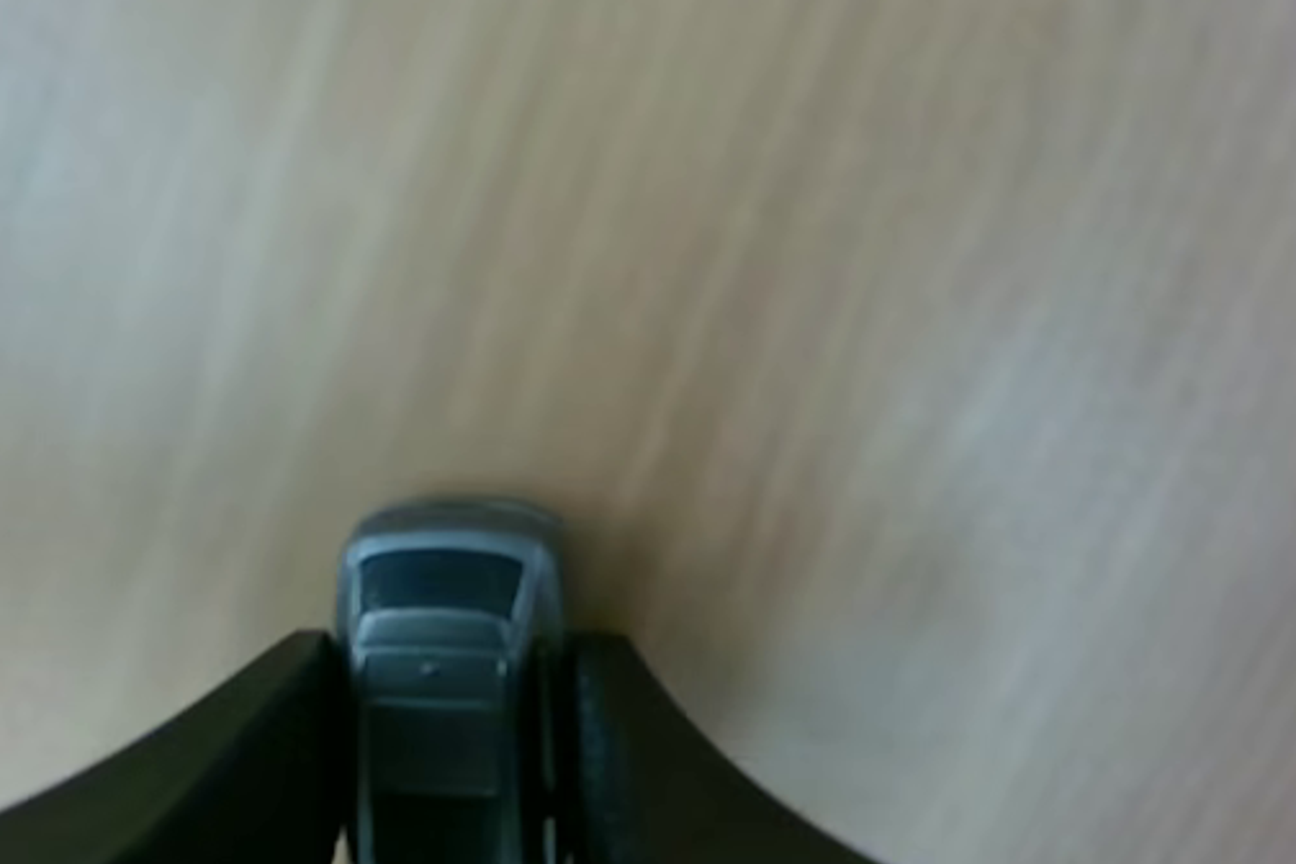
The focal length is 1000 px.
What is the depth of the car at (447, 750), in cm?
10.6
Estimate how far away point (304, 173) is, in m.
0.115
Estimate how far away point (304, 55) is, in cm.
11.3
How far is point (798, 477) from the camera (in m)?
0.117
